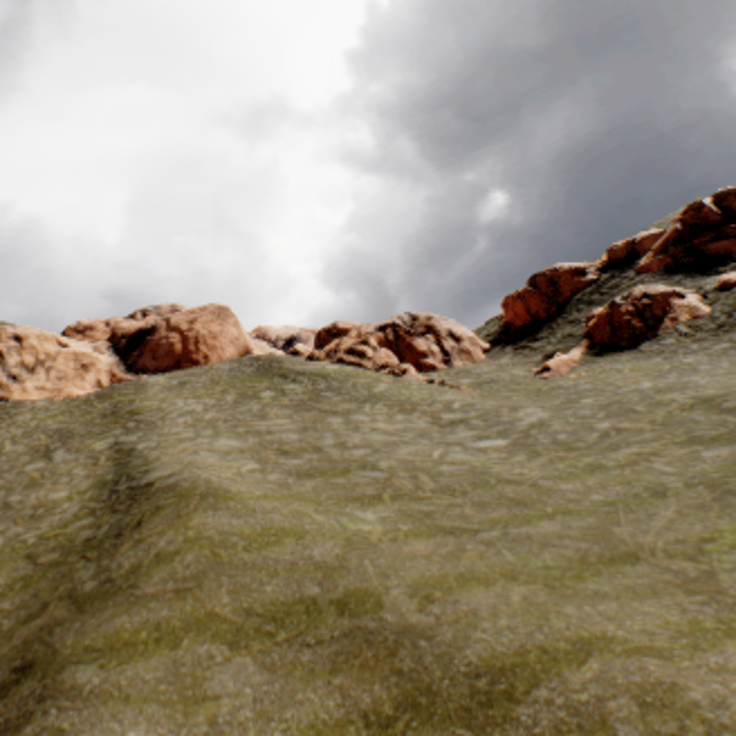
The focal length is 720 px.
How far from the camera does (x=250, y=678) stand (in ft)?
42.5

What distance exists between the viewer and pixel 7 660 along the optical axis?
1469 centimetres

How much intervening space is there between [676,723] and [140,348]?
160 feet

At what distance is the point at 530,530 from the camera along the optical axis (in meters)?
18.3

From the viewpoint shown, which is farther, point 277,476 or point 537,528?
point 277,476

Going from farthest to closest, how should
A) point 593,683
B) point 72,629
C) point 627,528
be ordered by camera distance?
point 627,528 → point 72,629 → point 593,683

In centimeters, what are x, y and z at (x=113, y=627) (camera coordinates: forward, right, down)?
(1462, -499, 484)

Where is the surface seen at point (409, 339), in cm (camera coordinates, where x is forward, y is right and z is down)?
(5256, 275, -239)

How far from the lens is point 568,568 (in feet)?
52.3

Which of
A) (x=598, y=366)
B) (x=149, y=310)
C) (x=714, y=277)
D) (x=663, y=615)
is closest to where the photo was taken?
(x=663, y=615)

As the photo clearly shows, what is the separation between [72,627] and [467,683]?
790cm

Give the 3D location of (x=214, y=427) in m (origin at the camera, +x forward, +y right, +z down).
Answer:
(31.66, -6.79, 2.36)

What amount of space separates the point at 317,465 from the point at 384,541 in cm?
777

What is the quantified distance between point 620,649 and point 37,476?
78.2 feet

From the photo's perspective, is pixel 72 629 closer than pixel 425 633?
No

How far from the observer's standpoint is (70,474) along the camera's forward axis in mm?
28403

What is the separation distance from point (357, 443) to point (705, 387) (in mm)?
13438

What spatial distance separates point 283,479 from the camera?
23403 mm

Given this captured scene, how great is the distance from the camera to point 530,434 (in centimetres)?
2856

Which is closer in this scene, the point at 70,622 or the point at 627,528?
the point at 70,622

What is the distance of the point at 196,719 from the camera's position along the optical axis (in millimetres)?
12136

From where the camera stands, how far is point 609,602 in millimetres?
14302

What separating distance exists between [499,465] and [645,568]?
944 centimetres
